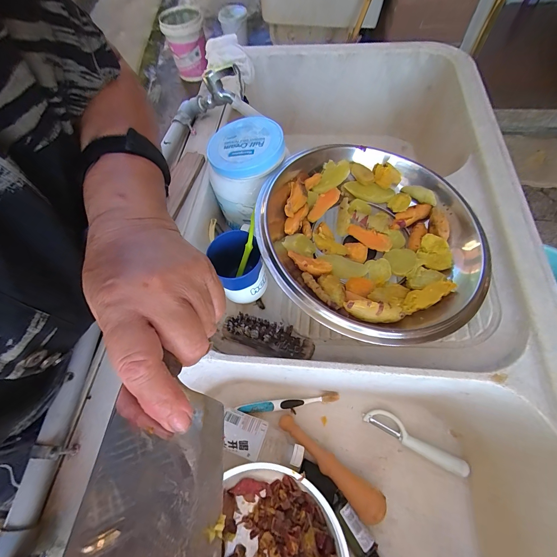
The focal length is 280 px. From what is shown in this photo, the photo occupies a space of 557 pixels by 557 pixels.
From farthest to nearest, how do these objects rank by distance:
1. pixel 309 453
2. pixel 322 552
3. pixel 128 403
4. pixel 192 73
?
pixel 192 73 → pixel 309 453 → pixel 322 552 → pixel 128 403

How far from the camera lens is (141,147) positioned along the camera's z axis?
0.24 meters

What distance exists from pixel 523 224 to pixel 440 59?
47.4 centimetres

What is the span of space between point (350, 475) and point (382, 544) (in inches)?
4.07

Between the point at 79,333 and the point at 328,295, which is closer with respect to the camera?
the point at 79,333

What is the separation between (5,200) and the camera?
0.554 ft

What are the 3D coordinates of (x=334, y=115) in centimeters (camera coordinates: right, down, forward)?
(15.5, -45.3, 78.2)

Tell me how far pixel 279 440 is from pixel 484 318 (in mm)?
350

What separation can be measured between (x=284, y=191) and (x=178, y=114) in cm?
27.9

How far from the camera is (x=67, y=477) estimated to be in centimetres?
29.5

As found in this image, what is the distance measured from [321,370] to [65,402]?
301mm

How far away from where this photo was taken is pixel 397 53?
65.0 centimetres

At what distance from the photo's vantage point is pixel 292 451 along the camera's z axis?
0.45 m

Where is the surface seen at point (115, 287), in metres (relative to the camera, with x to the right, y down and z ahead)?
(-0.087, 0.005, 0.151)

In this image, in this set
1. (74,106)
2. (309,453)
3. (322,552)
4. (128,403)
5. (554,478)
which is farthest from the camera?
(309,453)

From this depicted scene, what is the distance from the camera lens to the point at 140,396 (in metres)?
0.14

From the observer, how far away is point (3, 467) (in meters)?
0.34

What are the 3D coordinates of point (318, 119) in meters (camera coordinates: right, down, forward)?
(0.113, -0.452, 0.802)

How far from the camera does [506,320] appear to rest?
0.37 m

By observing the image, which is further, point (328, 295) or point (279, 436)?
point (279, 436)

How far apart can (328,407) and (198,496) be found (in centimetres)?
39.6

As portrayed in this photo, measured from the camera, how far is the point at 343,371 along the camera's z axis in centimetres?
36.7

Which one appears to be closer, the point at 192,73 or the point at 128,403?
the point at 128,403
